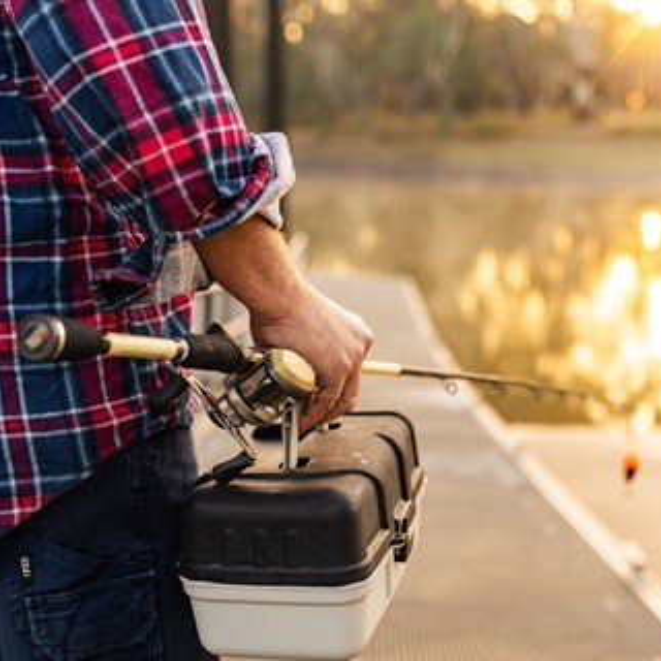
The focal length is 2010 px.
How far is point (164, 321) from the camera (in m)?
1.97
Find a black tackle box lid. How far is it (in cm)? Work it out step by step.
Pixel: (308, 509)
Edges: (180, 567), (418, 459)
Size in the image = sqrt((418 - 180)^2 + (567 - 459)^2) = 261 px
Actual size: about 24.4 cm
Distance from the camera = focal length * actual size / size in the image = 2010 * 24.4 / 261 = 187.9 cm
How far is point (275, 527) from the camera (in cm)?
187.5
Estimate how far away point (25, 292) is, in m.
1.84
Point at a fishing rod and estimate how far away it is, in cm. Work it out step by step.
Pixel: (253, 376)
Edges: (23, 345), (624, 414)
Size in the image = sqrt((624 - 23)^2 + (414 - 345)^2) = 605 px
Actual size: about 55.9 cm
Distance from the camera = focal length * actual size / size in the image = 2010 * 55.9 / 605 = 185.7 cm
